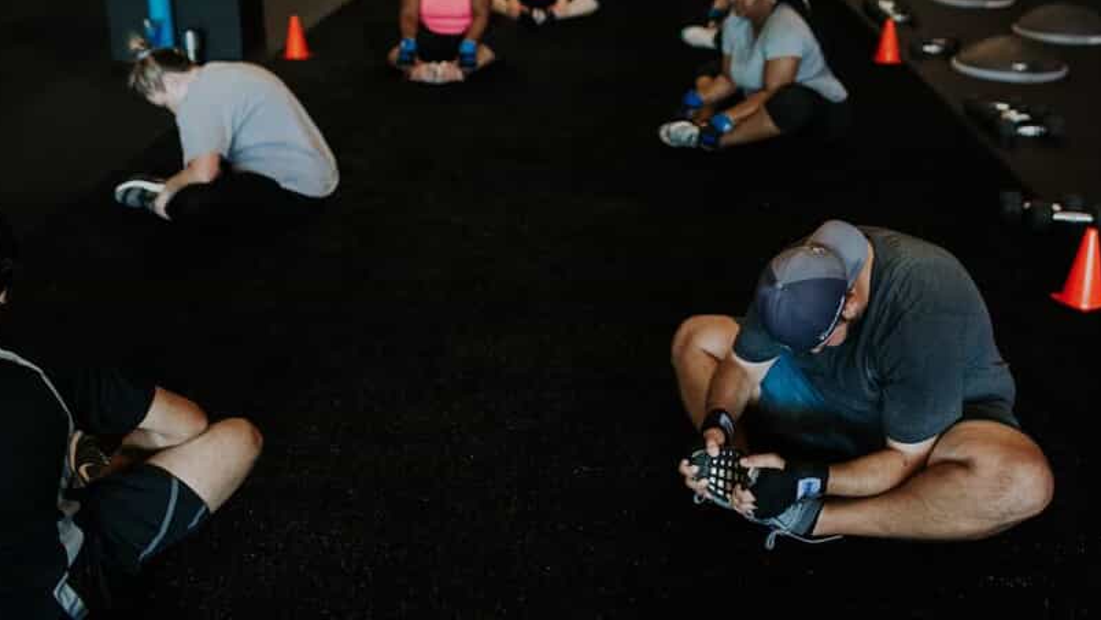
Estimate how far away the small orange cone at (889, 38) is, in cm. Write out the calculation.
Edges: (888, 18), (887, 65)
Physical size ≈ 27.1 cm
Apparent size = √((888 - 887)² + (65 - 18)²) = 47 px
Focal length ≈ 1340 px
Distance = focal length × physical size / apparent size = 1340 × 27.1 / 47 = 772.6 cm
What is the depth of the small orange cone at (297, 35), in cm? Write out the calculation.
Edges: (295, 15), (295, 60)
Physical size ≈ 26.1 cm
Apparent size = 60 - 15 = 45 px
Distance = focal length × physical size / apparent size = 1340 × 26.1 / 45 = 777.2 cm
